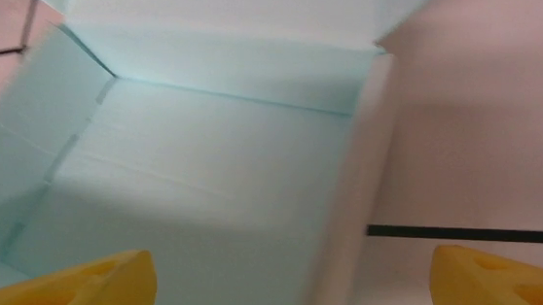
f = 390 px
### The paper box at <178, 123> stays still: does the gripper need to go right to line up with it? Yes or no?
no

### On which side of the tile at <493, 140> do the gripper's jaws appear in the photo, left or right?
left

